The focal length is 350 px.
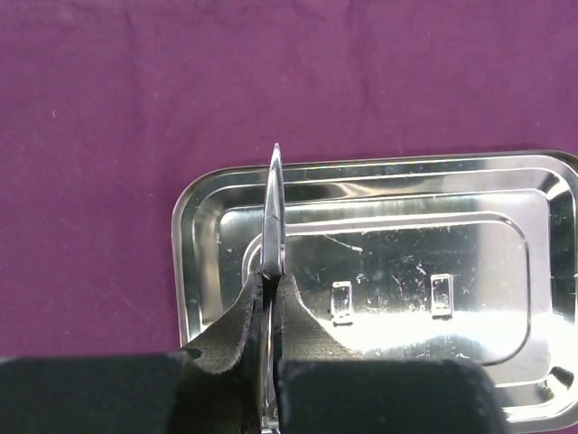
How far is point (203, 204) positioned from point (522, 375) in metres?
0.215

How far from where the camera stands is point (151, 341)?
20.3cm

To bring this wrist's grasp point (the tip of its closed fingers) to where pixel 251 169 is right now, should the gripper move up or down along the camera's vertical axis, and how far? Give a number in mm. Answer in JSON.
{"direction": "up", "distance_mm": 53}

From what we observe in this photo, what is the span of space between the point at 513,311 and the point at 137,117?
9.70 inches

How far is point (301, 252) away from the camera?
0.202 meters

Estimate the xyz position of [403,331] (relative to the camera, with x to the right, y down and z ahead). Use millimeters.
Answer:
(64, 66, 207)

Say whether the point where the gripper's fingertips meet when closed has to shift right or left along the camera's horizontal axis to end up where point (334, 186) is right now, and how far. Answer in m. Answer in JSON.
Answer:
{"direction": "right", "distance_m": 0.031}

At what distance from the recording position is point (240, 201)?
0.199m

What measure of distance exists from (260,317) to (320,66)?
15.5cm

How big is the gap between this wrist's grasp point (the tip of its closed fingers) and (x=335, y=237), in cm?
6.4

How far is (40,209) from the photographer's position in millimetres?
198

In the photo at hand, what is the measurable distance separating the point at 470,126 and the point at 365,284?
11.0cm

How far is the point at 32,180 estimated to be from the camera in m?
0.197

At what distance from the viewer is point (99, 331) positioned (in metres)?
0.202

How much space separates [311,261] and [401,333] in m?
0.069

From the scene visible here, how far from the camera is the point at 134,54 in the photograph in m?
0.195

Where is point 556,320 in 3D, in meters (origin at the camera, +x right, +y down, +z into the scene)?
(0.157, 0.060, 0.208)

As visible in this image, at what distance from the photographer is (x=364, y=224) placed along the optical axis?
0.665 feet

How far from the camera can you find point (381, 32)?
19.9 centimetres

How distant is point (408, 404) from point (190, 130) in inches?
7.58

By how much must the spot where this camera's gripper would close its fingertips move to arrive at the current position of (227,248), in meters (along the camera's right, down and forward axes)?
(-0.030, -0.008, 0.053)

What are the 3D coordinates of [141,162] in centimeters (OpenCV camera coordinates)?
(-8.7, -3.3, 19.8)
